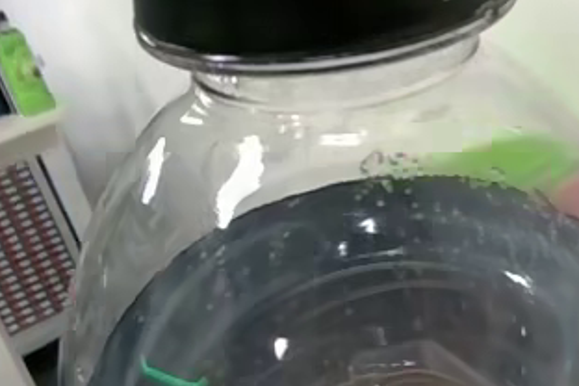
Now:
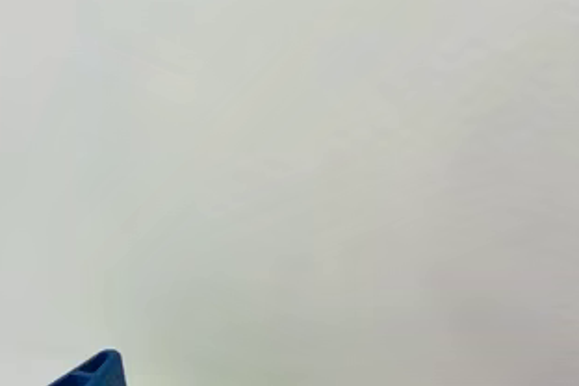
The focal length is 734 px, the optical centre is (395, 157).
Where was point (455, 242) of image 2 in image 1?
out of view
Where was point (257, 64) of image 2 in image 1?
out of view
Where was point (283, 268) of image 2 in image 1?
out of view
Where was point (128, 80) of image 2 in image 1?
out of view
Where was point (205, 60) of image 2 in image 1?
out of view
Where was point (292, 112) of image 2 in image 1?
out of view
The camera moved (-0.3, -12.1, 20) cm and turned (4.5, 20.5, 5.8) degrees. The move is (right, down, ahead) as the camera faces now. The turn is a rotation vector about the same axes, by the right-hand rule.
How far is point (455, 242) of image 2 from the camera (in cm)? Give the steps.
Match in image 1: out of view, so can't triangulate
Depth ~ 22.7 cm
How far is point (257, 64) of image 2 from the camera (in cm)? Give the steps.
Match in image 1: out of view, so can't triangulate
Depth ~ 24.1 cm
